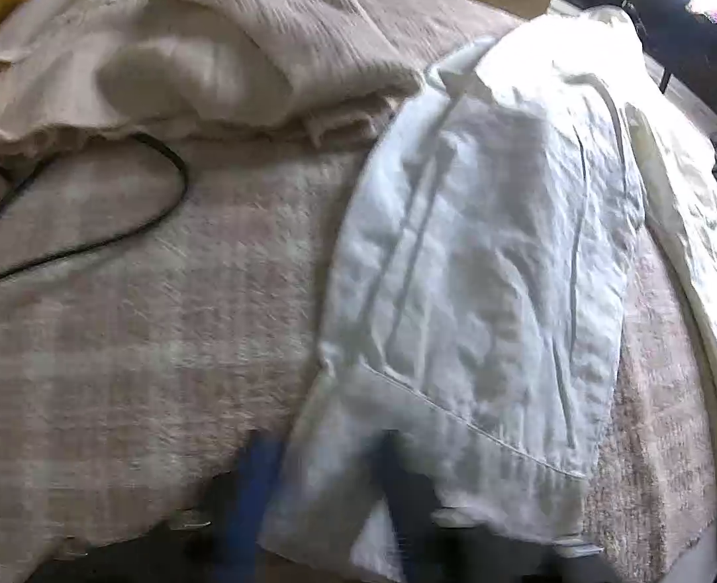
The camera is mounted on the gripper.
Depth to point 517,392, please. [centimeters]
14.1
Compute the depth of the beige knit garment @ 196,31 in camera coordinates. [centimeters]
15.6
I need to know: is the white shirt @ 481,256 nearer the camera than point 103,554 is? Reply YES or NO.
NO
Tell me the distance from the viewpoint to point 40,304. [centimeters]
12.0
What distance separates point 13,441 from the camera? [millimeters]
96
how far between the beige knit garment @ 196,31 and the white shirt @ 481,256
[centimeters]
16.8
